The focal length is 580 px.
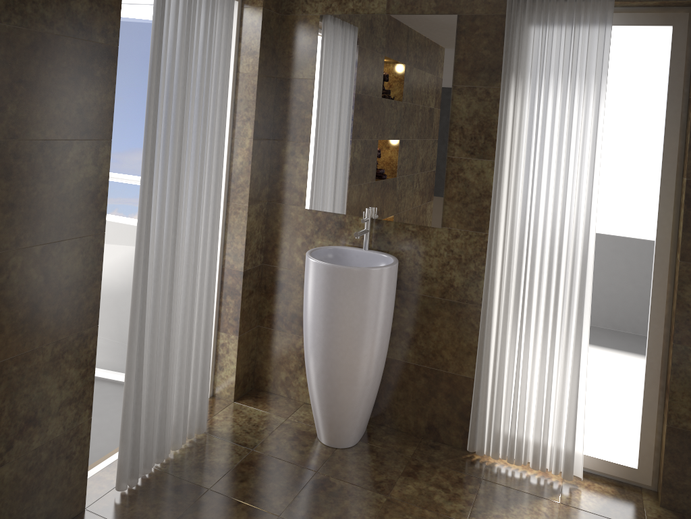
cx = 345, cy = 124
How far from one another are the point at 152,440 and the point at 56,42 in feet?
5.56

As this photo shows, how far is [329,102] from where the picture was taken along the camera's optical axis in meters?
3.19

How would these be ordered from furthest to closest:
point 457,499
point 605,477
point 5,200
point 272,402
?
1. point 272,402
2. point 605,477
3. point 457,499
4. point 5,200

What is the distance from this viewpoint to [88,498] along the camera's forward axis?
91.0 inches

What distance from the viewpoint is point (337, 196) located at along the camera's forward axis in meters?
3.16

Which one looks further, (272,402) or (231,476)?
(272,402)

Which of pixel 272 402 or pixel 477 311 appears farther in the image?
pixel 272 402

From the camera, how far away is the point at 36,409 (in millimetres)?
2013

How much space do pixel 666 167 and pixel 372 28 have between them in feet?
5.12

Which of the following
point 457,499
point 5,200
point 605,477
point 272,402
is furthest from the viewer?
point 272,402

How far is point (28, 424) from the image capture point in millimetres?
1984

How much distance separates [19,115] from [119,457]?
1442 mm

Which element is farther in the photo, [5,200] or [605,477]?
[605,477]

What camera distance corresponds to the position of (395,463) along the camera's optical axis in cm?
271

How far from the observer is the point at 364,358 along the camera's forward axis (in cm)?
270

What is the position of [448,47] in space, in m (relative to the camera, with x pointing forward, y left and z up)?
(2.94, -0.52, 0.39)

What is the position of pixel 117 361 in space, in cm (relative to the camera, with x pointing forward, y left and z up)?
(334, 131, -135)

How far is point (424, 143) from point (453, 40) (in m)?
0.54

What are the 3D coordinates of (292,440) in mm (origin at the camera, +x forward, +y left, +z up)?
(2837, 258, -1531)

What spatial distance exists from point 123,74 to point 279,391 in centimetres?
200

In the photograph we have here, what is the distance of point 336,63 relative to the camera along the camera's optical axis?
10.4ft

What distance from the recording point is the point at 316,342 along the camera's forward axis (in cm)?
274

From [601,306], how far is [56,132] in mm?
4619
